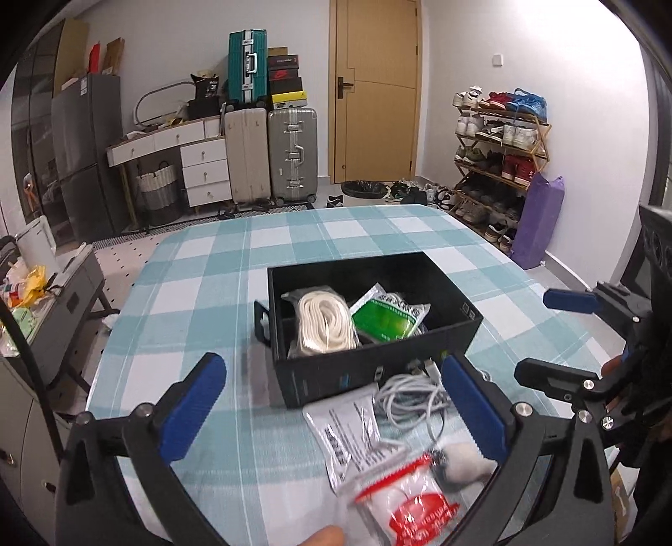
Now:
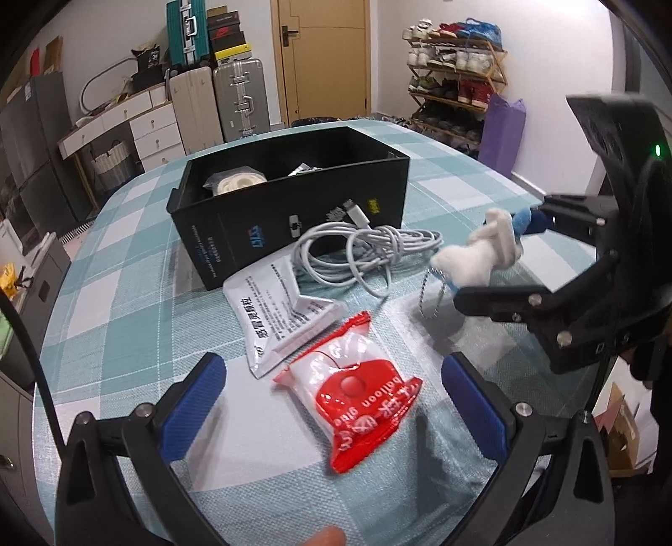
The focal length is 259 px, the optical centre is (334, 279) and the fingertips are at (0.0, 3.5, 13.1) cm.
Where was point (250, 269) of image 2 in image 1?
[333, 402]
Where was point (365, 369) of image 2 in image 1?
[425, 500]
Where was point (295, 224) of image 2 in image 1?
[380, 372]
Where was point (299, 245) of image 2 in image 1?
[384, 397]
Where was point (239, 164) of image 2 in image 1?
[319, 279]
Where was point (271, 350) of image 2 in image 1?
[351, 477]
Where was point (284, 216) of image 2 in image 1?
[373, 367]
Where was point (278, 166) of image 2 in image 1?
[355, 284]
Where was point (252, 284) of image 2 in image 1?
[334, 416]
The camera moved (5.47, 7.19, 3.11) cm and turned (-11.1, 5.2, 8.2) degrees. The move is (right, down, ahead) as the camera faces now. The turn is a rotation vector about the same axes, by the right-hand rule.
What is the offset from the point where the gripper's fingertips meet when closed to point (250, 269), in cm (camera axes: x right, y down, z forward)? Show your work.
Same point in image 1: (333, 402)
Lens distortion: too large to triangulate
Depth by eye ≈ 18.7 cm
Right of the camera ≈ -6.3 cm
Down from the camera ≈ -0.7 cm
Offset = (right, down, depth) - fingertips = (-6.3, -0.7, 18.7) - (0.0, 3.5, 13.1) = (-6.3, -4.2, 5.6) cm
If I closed now, would that point be between the fingertips? no
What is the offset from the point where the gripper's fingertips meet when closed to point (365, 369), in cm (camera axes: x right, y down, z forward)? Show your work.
Same point in image 1: (425, 500)
Lens distortion: too large to triangulate
Depth by eye ≈ 12.4 cm
Right of the camera ≈ 1.6 cm
Down from the camera ≈ 4.5 cm
Offset = (right, down, depth) - fingertips = (1.6, 4.5, 12.4) - (0.0, 3.5, 13.1) = (1.6, 1.0, -0.7) cm
If I closed now, would that point be between the fingertips? yes
